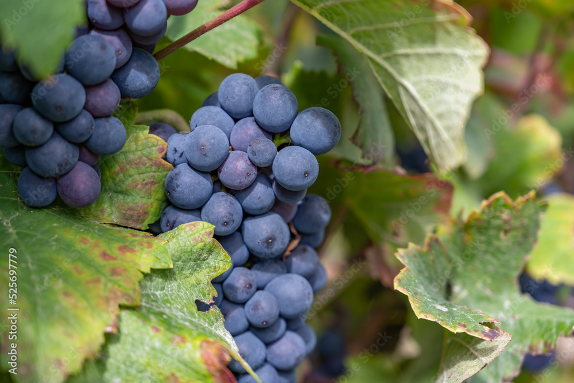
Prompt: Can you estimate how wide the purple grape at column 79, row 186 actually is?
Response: 1.3 cm

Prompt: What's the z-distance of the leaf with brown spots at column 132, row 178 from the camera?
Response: 18.6 cm

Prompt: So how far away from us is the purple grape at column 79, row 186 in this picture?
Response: 16.9 cm

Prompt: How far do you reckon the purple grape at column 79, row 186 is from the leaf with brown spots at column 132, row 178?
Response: 2.0 cm

